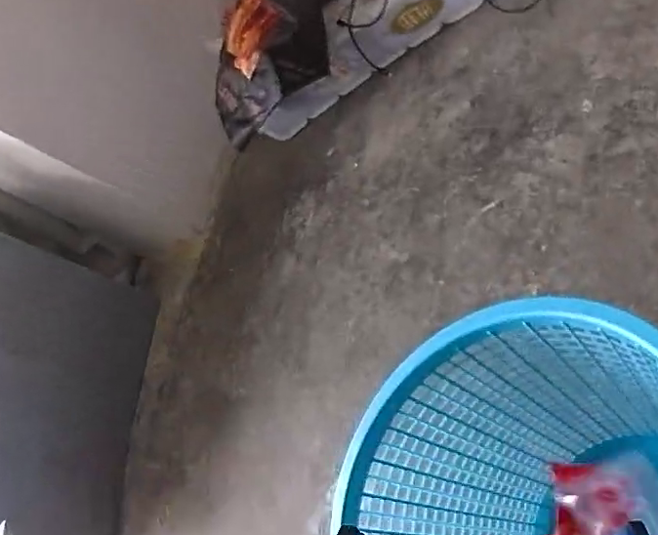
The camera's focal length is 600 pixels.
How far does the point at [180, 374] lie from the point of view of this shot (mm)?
approximately 1040 mm

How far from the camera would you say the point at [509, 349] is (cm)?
approximately 34.1 cm

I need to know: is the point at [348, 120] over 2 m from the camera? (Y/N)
N

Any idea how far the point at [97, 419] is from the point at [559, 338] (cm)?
approximately 99.3 cm

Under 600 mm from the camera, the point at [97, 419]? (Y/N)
N

